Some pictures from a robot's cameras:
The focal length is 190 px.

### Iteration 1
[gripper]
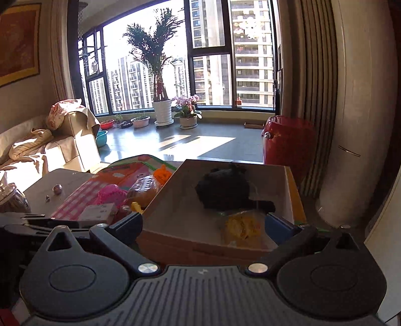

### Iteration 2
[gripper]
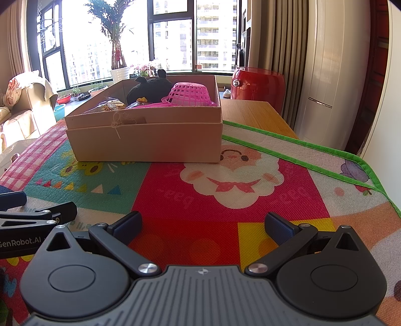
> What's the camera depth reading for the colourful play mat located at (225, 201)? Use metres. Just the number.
0.18
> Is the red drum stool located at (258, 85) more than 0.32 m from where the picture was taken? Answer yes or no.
Yes
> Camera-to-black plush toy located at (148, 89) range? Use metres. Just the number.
0.29
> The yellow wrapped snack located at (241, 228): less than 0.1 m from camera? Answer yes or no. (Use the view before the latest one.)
No
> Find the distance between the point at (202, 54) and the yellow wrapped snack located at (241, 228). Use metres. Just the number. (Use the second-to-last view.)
3.02
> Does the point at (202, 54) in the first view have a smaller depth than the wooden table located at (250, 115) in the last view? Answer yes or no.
No
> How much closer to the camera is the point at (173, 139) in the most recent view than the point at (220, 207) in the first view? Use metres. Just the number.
0.11
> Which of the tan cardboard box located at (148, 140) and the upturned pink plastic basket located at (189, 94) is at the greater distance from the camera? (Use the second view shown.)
upturned pink plastic basket
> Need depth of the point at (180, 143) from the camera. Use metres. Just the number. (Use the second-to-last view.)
2.29
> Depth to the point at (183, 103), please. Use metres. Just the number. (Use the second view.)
0.25
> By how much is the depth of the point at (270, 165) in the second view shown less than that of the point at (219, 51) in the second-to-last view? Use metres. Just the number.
2.28
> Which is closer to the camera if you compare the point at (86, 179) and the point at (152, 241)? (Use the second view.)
point at (152, 241)
